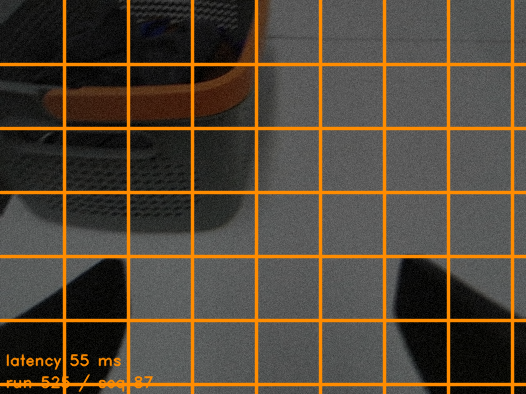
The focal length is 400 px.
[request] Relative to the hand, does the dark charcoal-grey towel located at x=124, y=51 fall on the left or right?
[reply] left
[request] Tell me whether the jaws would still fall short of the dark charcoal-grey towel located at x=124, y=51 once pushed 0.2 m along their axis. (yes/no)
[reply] Yes.
